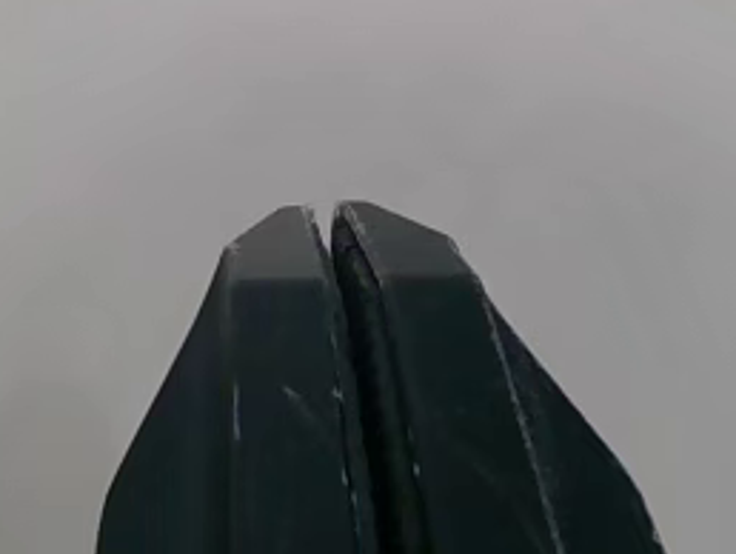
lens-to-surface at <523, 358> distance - 74 mm.
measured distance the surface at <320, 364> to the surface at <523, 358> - 13 mm.
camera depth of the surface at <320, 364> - 71 mm.
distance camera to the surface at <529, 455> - 68 mm.
